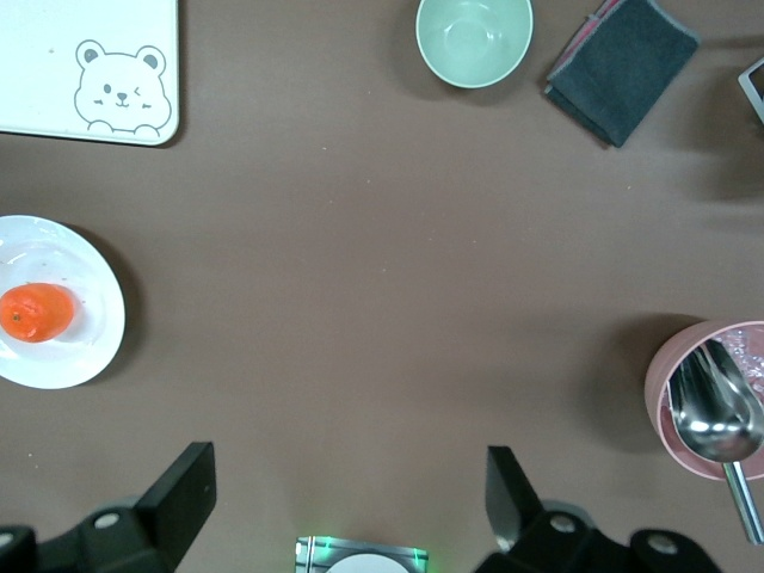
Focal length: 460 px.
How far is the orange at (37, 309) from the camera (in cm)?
56.1
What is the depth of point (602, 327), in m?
0.597
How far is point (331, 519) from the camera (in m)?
0.671
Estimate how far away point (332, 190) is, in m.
0.566
